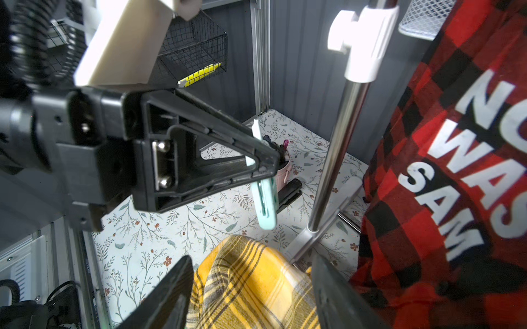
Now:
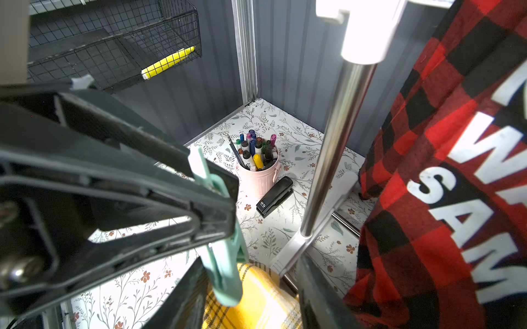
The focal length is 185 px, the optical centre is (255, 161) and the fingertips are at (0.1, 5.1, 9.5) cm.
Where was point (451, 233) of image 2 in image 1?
[431, 214]
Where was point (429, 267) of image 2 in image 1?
[415, 243]
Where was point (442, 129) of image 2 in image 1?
[424, 133]
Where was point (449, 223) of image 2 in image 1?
[430, 206]
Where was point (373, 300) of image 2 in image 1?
[371, 280]
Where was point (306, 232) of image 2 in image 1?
[313, 227]
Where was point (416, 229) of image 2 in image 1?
[405, 214]
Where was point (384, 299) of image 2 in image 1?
[380, 276]
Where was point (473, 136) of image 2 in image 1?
[444, 137]
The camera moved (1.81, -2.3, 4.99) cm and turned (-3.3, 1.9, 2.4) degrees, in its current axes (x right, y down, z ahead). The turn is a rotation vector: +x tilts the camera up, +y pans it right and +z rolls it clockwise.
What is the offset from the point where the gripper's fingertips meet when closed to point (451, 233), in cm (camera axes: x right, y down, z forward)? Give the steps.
Same point in image 1: (431, 214)
Lens distortion: small
Corrected for the turn = (431, 214) rotated by (3.3, -1.9, -2.4) degrees = (419, 194)
Shift in y = 194 − 233 = -39 px
Pixels from centre = 194 − 161 = 33 px
Depth = (focal length × move down − pixels from centre × move ahead) ÷ shift = (185 × (-2.3) − 33 × 4.99) ÷ (-39) = (-425.5 − 164.67) ÷ (-39) = -590.17 ÷ (-39) = 15.1 cm
Right of the camera ≈ 16.1 cm
Down from the camera ≈ 5.5 cm
From the fingertips = (right, down, depth) − fingertips = (16.1, 5.5, 15.1) − (0.1, 5.1, 9.5) = (16.0, 0.4, 5.6) cm
Between the fingers? no
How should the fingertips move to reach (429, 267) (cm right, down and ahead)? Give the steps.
Same point in image 1: (415, 243)
Lens distortion: small
Corrected for the turn = (415, 243) rotated by (3.3, -1.9, -2.4) degrees = (404, 222)
Shift in y = 222 − 267 = -45 px
Pixels from centre = 222 − 161 = 61 px
Depth = (focal length × move down − pixels from centre × move ahead) ÷ shift = (185 × (-2.3) − 61 × 4.99) ÷ (-45) = (-425.5 − 304.39) ÷ (-45) = -729.89 ÷ (-45) = 16.2 cm
Right of the camera ≈ 15.3 cm
Down from the camera ≈ 8.7 cm
From the fingertips = (right, down, depth) − fingertips = (15.3, 8.7, 16.2) − (0.1, 5.1, 9.5) = (15.2, 3.6, 6.7) cm
Between the fingers? no
